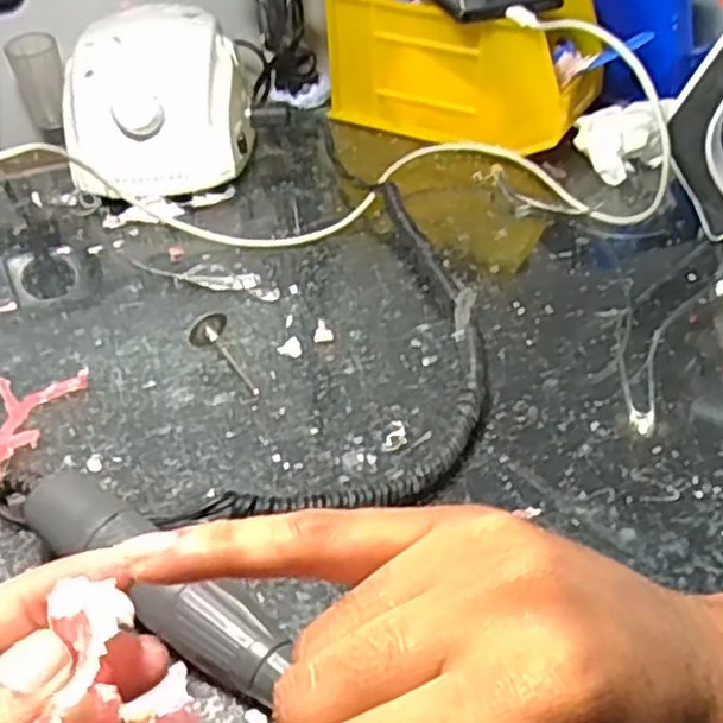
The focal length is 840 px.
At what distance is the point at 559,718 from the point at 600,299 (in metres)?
0.329

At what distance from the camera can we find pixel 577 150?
1.826 feet

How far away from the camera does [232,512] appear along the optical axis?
12.71 inches

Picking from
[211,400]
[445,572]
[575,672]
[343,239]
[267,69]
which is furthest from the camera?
[267,69]

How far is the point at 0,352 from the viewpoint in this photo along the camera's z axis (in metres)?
0.416

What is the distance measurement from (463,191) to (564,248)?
0.311 ft

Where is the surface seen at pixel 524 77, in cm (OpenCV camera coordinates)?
(10.2, -17.6, 53.3)

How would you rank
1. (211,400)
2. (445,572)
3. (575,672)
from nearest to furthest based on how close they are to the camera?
(575,672)
(445,572)
(211,400)

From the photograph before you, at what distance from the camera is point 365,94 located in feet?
1.973

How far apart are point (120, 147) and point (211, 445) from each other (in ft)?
0.756

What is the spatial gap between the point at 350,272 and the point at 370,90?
18.8cm

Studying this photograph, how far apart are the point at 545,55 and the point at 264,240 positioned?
20.5cm

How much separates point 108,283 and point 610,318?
26.6cm

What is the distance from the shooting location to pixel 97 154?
0.512m

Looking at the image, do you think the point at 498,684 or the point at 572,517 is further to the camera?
the point at 572,517

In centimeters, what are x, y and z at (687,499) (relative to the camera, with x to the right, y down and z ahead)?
(13.2, 5.6, 33.4)

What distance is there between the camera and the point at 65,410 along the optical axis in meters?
0.381

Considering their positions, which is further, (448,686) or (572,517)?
(572,517)

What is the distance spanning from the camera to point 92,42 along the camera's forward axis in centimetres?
52.9

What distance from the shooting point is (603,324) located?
1.404ft

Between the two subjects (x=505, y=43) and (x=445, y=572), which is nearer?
(x=445, y=572)

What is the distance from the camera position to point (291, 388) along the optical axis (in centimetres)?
39.2

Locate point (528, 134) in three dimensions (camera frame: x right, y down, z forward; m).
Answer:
(0.109, -0.146, 0.552)
